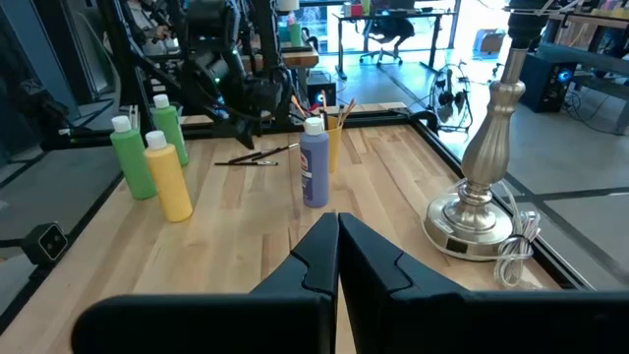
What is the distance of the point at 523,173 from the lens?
86.07 inches

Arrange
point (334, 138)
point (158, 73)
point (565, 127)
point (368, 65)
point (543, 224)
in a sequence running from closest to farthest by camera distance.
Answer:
point (334, 138) → point (158, 73) → point (543, 224) → point (565, 127) → point (368, 65)

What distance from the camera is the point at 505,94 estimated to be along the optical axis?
0.388 m

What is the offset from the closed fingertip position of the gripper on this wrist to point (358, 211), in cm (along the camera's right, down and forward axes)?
(7.2, 4.5, 46.8)

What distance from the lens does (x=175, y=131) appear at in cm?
69.6

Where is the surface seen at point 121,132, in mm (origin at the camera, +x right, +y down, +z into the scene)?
(-343, -79, 570)

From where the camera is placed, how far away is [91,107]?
376.5 cm

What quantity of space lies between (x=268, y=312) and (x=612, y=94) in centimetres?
363.5

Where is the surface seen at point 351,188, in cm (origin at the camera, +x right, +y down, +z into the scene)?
(7.8, 2.4, 64.3)

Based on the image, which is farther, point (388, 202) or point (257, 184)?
point (257, 184)

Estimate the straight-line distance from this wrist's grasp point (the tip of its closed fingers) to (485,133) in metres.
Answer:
0.391

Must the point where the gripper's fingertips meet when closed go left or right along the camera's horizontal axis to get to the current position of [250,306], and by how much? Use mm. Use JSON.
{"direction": "left", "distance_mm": 17}

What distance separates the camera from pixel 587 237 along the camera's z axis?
1.638 meters

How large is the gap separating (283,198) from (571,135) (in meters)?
3.063

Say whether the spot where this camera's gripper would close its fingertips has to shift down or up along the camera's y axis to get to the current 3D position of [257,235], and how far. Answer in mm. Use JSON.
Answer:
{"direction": "down", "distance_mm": 80}

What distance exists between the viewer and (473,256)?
457mm

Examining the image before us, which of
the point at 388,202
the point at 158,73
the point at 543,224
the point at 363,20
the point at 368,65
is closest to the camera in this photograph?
the point at 388,202

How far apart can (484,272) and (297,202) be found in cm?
32.7

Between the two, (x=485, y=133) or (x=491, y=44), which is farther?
(x=491, y=44)

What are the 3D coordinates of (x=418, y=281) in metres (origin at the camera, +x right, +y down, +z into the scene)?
(0.021, 0.021, 0.062)

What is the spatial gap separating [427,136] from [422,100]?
2639 millimetres

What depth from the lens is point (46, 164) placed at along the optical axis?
8.083 feet

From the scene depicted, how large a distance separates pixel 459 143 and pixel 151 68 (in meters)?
2.332

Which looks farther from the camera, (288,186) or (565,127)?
(565,127)

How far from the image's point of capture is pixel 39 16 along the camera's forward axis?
3256 millimetres

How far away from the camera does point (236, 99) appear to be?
57.3cm

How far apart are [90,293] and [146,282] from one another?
7.4cm
